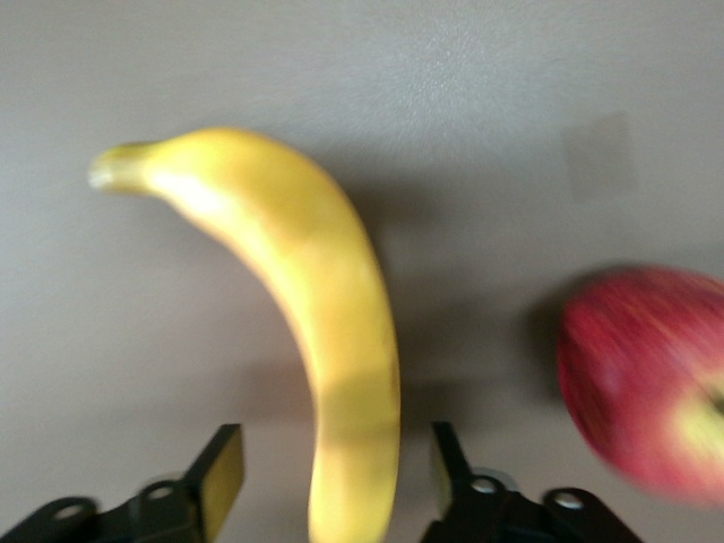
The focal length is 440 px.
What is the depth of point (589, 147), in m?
0.157
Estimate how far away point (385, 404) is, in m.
0.145
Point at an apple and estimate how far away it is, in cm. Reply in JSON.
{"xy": [639, 355], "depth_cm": 12.1}
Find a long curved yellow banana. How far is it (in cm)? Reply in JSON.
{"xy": [244, 187], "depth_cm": 13.2}
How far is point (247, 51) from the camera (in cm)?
15.1
